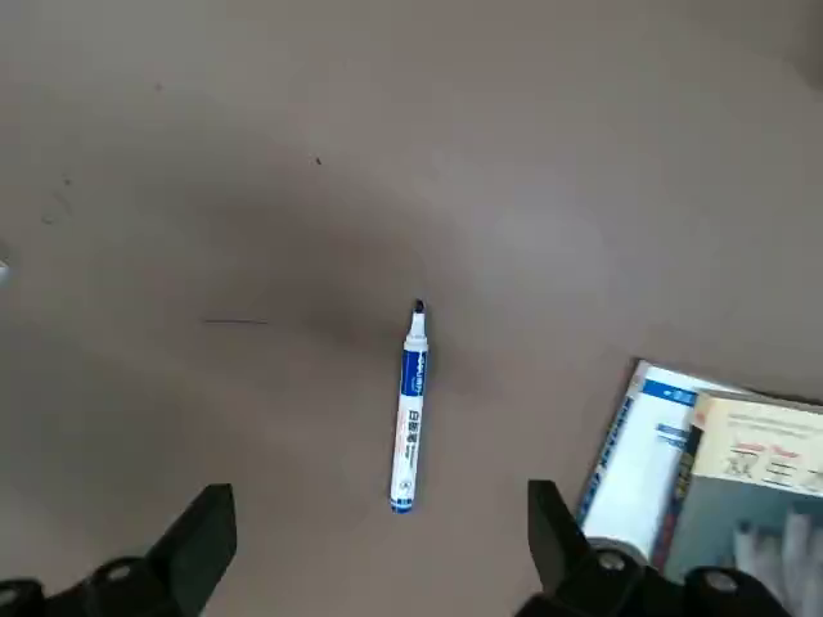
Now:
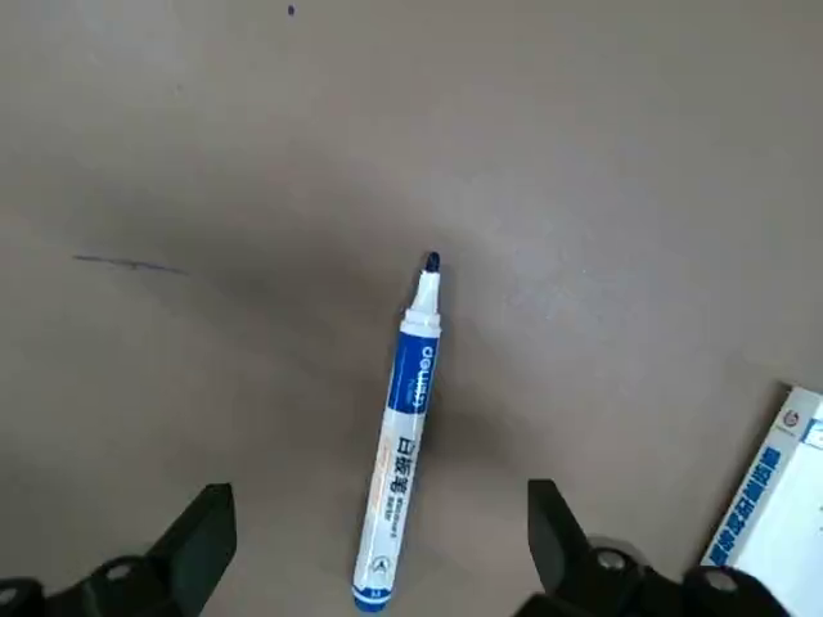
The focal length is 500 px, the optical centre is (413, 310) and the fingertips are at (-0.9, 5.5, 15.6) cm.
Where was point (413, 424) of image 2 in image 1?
[417, 402]
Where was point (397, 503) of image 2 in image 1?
[412, 448]
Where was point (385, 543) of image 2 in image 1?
[406, 472]
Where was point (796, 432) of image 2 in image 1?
[639, 386]
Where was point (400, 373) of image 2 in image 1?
[406, 373]
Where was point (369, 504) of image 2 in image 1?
[395, 451]
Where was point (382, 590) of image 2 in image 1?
[408, 499]
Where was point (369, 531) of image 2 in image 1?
[397, 466]
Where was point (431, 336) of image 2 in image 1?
[422, 350]
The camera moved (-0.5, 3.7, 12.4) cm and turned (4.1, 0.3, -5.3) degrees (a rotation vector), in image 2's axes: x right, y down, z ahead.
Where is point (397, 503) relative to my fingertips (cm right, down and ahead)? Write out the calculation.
Match in image 1: (412, 448)
Lens distortion: small
With the camera's turn undone = (412, 448) rotated by (-4.1, -0.3, 5.3) degrees = (395, 486)
Parallax in y = 486 − 503 = -17 px
Pixels from centre = 486 − 310 = 176 px
Depth = (focal length × move down − pixels from centre × move ahead) ÷ parallax = (500 × 3.7 − 176 × 12.4) ÷ (-17) = (1850 − 2182.4) ÷ (-17) = -332.4 ÷ (-17) = 19.6 cm
Right of the camera = (x − centre x) × depth ÷ focal length = (397 − 413) × 19.6 ÷ 500 = -0.6 cm
Down from the camera = (y − centre y) × depth ÷ focal length = (503 − 310) × 19.6 ÷ 500 = 7.6 cm
From the fingertips = (right, down, depth) − fingertips = (-0.6, 7.6, 19.6) − (-0.9, 5.5, 15.6) = (0.3, 2.1, 4.0) cm
Between the fingers? no
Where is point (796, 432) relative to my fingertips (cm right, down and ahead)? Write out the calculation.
Match in image 1: (639, 386)
Lens distortion: small
With the camera's turn undone = (639, 386) rotated by (-4.1, -0.3, 5.3) degrees = (629, 444)
Parallax in x = 629 − 796 = -167 px
Pixels from centre = 629 − 413 = 216 px
Depth = (focal length × move right − pixels from centre × move ahead) ÷ parallax = (500 × (-0.5) − 216 × 12.4) ÷ (-167) = (-250 − 2678.4) ÷ (-167) = -2928.4 ÷ (-167) = 17.5 cm
Right of the camera ≈ 13.6 cm
Down from the camera ≈ 4.3 cm
From the fingertips = (right, down, depth) − fingertips = (13.6, 4.3, 17.5) − (-0.9, 5.5, 15.6) = (14.5, -1.2, 1.9) cm
Between the fingers? no
